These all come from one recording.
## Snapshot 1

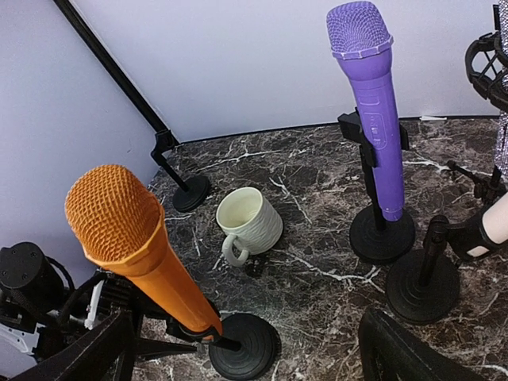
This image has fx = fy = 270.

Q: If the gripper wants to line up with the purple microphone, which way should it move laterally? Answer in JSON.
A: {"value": "right"}
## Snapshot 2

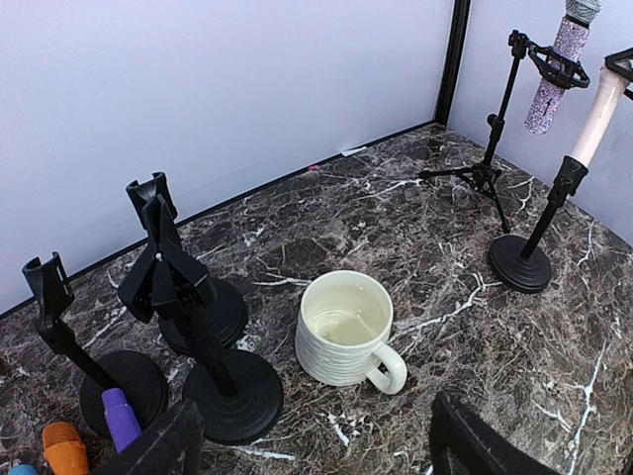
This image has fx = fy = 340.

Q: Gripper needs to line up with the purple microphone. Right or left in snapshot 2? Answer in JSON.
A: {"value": "left"}
